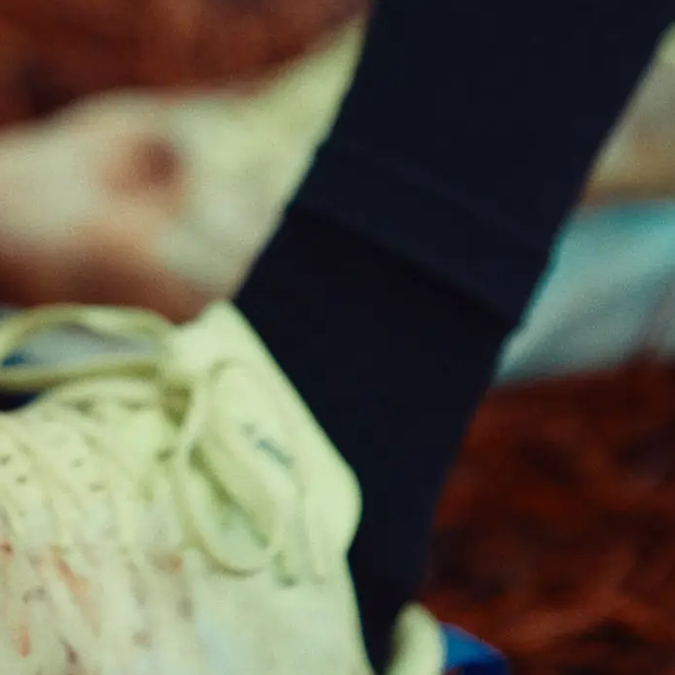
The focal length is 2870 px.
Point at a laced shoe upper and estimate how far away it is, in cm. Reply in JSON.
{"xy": [130, 550], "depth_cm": 84.8}
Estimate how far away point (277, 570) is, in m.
0.85
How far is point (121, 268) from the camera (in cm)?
111.6
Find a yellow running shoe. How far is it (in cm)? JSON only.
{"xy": [44, 636], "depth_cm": 81.5}
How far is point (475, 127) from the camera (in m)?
0.87
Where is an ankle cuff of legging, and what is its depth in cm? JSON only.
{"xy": [427, 226], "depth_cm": 86.4}
